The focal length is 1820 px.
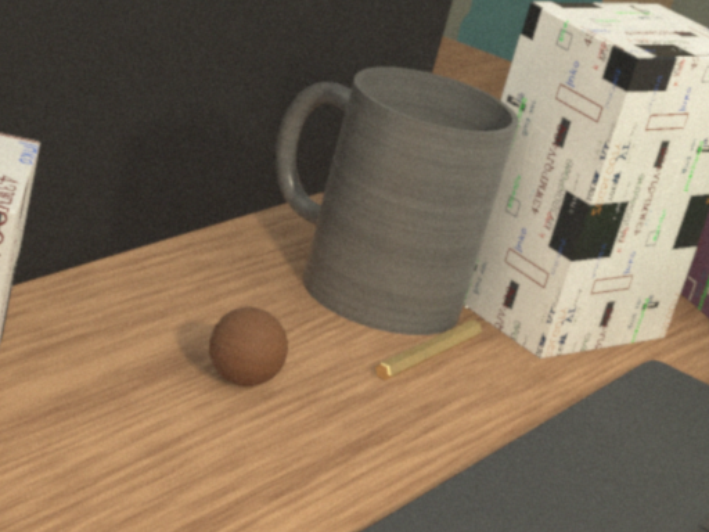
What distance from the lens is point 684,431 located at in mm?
786

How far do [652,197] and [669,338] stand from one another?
9.5 centimetres

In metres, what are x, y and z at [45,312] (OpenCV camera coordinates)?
(-0.130, 0.019, 0.764)

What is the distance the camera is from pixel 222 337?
2.406ft

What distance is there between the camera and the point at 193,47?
110.9cm

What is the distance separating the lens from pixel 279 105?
122.0cm

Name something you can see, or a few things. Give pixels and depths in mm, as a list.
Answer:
- box (607, 172): 811 mm
- mug (399, 196): 805 mm
- ball (248, 347): 729 mm

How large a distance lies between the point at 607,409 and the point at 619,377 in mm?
38

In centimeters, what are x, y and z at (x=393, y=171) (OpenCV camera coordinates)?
(1.7, -4.2, 80.2)

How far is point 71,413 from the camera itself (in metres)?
0.694

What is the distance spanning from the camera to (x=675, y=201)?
85.5 centimetres

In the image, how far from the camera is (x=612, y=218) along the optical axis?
830mm

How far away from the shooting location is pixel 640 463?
2.454ft
